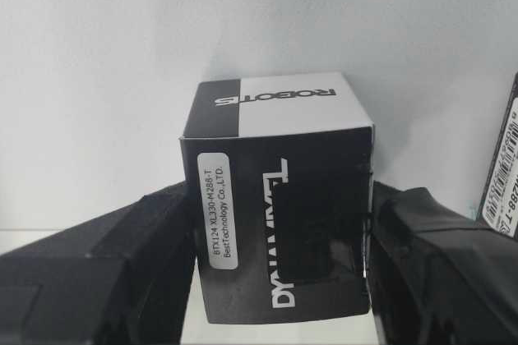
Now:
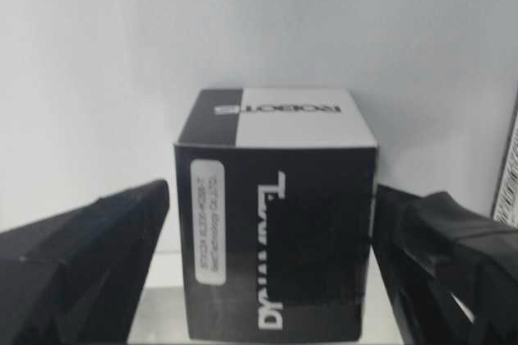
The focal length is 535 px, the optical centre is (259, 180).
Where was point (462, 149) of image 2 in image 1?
[457, 140]
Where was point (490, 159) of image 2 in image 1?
[483, 151]
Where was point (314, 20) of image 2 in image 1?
[320, 9]
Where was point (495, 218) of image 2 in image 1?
[484, 208]
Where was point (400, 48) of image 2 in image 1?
[402, 40]
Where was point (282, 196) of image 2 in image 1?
[285, 181]
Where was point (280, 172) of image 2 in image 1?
[283, 159]
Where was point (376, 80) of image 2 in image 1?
[378, 70]
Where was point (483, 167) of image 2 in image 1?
[476, 159]
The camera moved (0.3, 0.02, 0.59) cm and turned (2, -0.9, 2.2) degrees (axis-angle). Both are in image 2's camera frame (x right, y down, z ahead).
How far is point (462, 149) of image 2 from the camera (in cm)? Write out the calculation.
Match in image 1: (457, 140)
Lens distortion: small
With the camera's turn undone = (457, 140) rotated by (-2, 0.9, -2.2) degrees = (465, 151)
Disparity in x = 465 - 462 = 3 px, too small to triangulate
Depth by eye ≈ 18.1 cm
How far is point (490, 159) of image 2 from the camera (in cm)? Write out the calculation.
Match in image 1: (483, 151)
Lens distortion: small
With the camera's turn undone = (483, 151) rotated by (-2, 0.9, -2.2) degrees = (492, 161)
Disparity in x = 492 - 490 = 2 px, too small to triangulate
Depth by eye ≈ 18.2 cm
